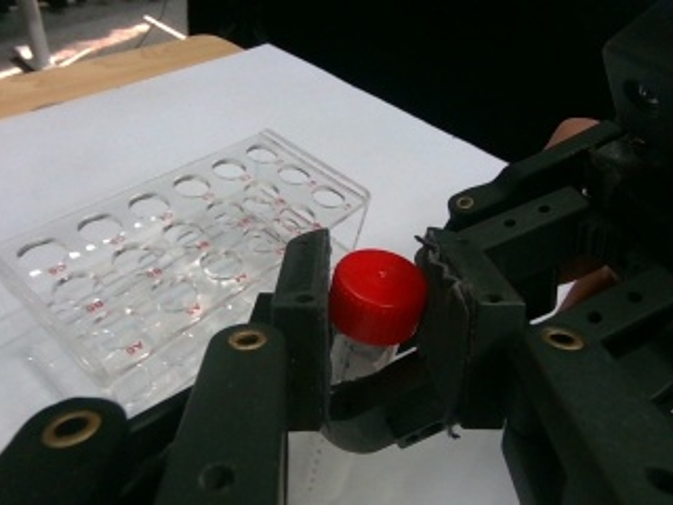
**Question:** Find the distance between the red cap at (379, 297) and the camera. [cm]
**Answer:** It's roughly 8.8 centimeters from the lens.

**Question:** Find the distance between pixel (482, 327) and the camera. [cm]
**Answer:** It's roughly 7.3 centimeters from the lens.

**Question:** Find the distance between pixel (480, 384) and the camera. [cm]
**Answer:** It's roughly 7.8 centimeters from the lens.

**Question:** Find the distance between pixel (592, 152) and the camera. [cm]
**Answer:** It's roughly 13.2 centimeters from the lens.

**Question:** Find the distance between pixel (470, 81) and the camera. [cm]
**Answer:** It's roughly 91.5 centimeters from the lens.

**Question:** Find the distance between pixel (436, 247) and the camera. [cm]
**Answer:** It's roughly 9.5 centimeters from the lens.

